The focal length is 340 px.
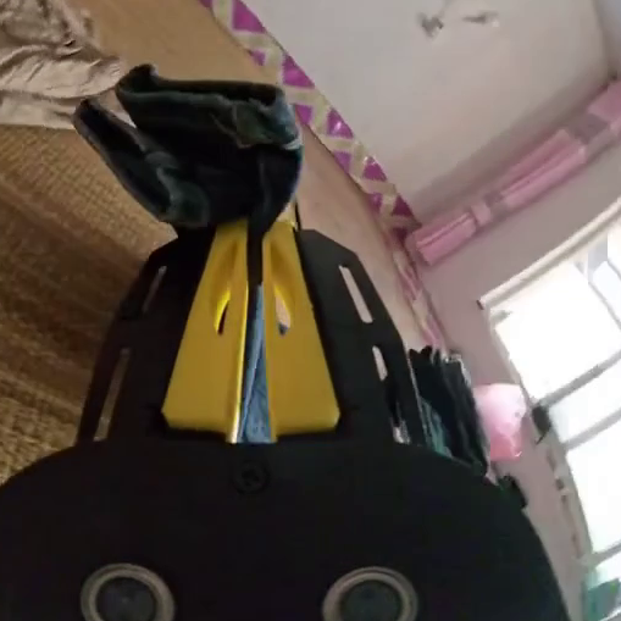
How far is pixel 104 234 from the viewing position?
1.558ft

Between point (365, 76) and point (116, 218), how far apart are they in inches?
108.91

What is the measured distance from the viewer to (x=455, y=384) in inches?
61.33

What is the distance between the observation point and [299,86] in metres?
2.413

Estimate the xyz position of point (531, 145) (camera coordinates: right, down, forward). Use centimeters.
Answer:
(256.1, -163.3, 315.0)

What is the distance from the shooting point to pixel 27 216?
356 millimetres

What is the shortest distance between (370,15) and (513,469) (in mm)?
3697

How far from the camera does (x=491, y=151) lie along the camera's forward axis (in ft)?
10.439

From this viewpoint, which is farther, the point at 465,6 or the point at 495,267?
the point at 495,267

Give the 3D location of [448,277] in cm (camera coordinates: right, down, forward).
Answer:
(142.9, -28.2, 345.2)

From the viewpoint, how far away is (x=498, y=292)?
10.343ft

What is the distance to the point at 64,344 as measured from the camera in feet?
1.199

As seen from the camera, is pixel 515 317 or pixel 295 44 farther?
pixel 515 317

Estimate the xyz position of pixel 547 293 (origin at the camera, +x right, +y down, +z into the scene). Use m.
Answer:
(2.303, -0.025, 2.985)

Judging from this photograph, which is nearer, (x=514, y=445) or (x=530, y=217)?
(x=514, y=445)

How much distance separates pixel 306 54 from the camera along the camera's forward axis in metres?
2.218

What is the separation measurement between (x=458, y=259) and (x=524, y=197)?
3.127ft

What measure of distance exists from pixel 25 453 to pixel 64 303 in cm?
19.9

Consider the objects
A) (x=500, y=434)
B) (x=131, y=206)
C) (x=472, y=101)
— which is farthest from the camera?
(x=472, y=101)

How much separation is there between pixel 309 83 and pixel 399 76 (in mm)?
824

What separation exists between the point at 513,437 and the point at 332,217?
179.4 centimetres

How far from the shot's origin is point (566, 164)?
2794mm

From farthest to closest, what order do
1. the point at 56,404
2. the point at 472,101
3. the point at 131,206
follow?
the point at 472,101 → the point at 131,206 → the point at 56,404
